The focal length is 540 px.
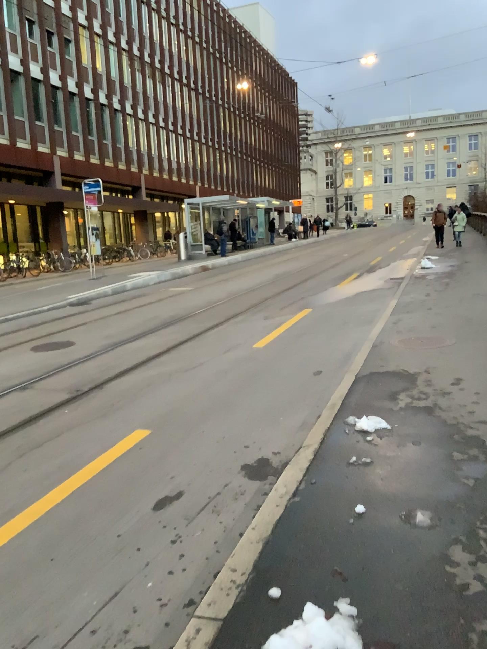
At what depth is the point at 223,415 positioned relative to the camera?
15.4 ft

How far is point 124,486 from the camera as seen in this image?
3525 mm

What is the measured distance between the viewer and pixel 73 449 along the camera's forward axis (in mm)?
4199

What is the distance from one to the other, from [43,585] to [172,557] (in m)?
0.62

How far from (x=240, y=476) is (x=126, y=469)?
841 millimetres

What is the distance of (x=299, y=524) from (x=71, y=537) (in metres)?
1.27

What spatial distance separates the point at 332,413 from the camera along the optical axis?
14.0 ft

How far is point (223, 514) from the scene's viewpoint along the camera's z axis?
307 cm

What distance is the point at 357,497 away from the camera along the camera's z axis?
2951 millimetres

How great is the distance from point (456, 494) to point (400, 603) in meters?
0.91

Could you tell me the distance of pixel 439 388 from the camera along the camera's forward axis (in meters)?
4.64

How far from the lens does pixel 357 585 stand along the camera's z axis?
7.36 feet

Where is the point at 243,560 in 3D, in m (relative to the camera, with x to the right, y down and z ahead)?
(0.01, 1.13, 2.52)

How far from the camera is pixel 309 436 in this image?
3924 mm

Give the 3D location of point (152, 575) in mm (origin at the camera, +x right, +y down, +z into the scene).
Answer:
(-432, 1237, 2590)

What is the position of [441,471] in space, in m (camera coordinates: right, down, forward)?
(1.15, 0.89, 3.12)
